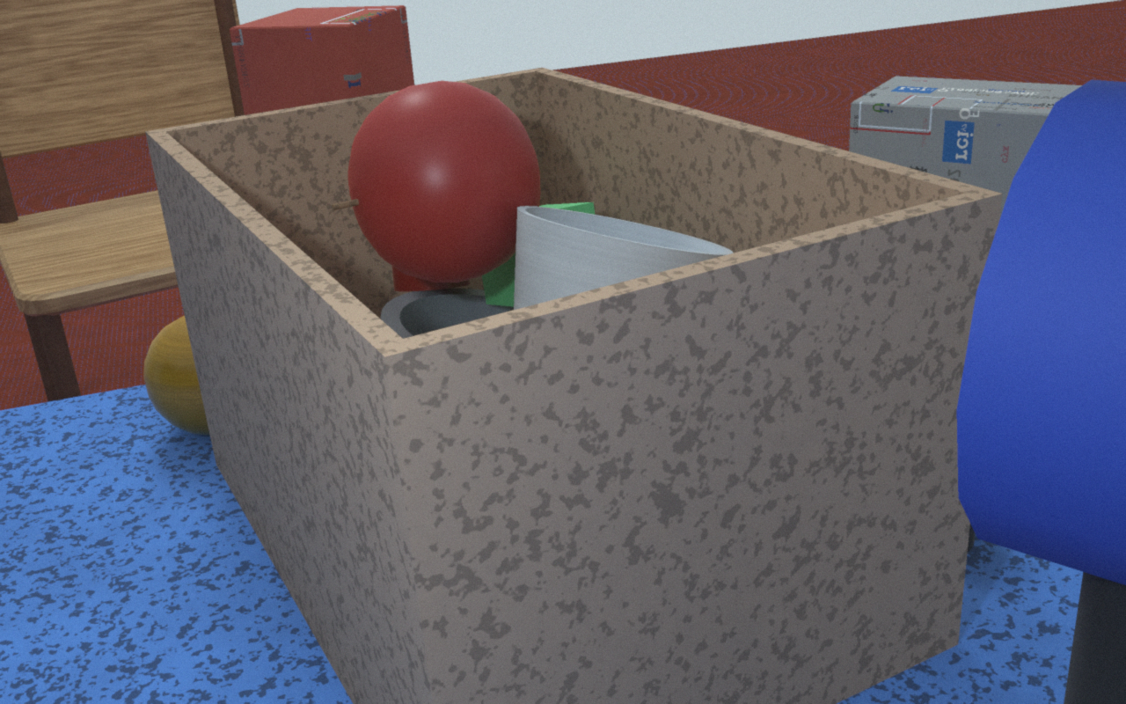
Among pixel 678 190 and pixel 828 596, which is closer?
pixel 828 596

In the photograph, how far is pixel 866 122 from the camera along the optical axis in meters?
0.523

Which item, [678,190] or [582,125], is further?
[582,125]

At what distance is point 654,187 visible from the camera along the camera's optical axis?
50.9 centimetres

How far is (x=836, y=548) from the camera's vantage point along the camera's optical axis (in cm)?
36.5

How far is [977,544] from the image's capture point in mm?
473

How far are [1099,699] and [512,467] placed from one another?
143 millimetres

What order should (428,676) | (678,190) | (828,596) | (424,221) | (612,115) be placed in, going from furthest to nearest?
(612,115) > (678,190) > (424,221) > (828,596) > (428,676)

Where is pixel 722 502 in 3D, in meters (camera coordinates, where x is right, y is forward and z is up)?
(0.047, 0.333, -0.044)

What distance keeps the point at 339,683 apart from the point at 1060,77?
4546 mm

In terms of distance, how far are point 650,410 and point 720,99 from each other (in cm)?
419.5

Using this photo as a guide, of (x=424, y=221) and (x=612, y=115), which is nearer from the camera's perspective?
(x=424, y=221)

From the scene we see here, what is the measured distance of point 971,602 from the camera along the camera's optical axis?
438mm

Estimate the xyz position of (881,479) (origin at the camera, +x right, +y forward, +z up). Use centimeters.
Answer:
(10.2, 36.4, -4.1)

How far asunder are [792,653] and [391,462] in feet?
0.538

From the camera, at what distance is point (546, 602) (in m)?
0.313

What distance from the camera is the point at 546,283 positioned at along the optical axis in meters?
0.406

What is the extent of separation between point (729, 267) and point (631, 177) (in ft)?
0.747

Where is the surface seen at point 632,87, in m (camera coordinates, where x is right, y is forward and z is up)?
(0.286, 4.664, 1.080)

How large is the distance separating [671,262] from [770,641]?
0.428 ft

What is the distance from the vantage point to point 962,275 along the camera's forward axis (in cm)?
35.1

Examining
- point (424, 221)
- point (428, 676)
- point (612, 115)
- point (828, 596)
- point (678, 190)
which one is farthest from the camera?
point (612, 115)

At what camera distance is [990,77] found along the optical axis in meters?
4.420
